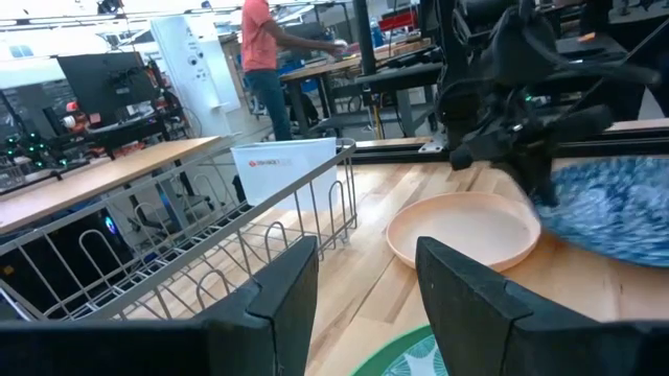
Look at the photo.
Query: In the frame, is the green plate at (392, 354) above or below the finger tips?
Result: The green plate at (392, 354) appears below the finger tips in the frame.
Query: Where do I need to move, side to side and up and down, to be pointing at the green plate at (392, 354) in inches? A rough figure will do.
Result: Just 1in to the right and 6in down.
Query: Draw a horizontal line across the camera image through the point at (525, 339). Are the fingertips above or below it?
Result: In the camera image, the fingertips are above the point at (525, 339).
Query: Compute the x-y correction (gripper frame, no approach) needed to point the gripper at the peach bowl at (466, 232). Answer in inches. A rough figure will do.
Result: The gripper should go 6in to the right and 6in down.
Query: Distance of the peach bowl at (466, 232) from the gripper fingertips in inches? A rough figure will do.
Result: 15in away.
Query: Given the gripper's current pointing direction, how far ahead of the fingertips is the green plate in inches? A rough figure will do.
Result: About 4in, forward only.
